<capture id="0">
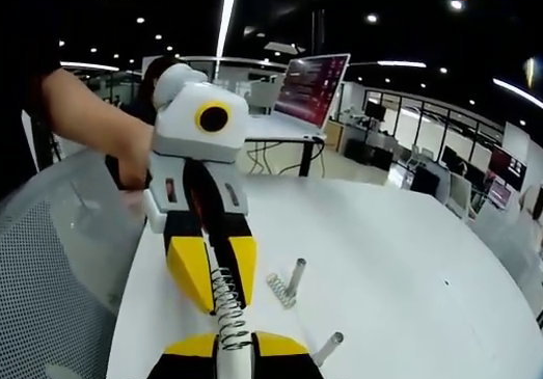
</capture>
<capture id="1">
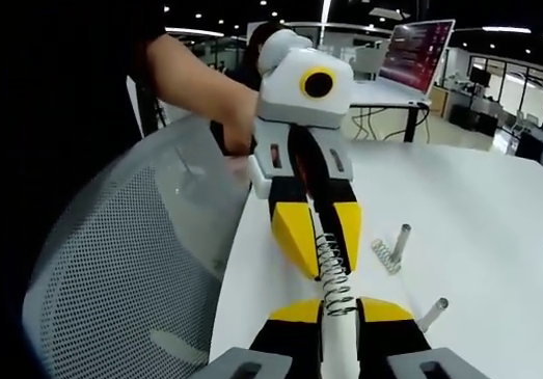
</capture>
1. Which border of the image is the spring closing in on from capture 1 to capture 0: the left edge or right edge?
Left edge.
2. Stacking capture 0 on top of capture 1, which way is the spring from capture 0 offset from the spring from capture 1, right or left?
Left.
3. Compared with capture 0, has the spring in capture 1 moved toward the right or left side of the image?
Right.
